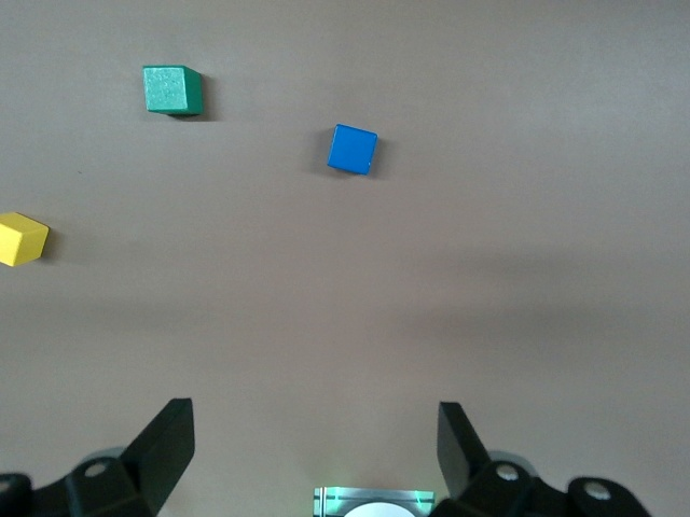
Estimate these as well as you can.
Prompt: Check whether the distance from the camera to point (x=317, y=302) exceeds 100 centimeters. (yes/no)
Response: No.

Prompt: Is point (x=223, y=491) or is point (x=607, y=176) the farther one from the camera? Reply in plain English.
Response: Point (x=223, y=491), by depth.

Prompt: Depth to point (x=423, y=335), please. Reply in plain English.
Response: Its depth is about 60.5 centimeters.

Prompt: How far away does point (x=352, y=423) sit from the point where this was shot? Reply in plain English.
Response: Looks like 64.6 centimeters.

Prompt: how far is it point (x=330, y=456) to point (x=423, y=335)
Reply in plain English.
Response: Roughly 25.1 centimeters.

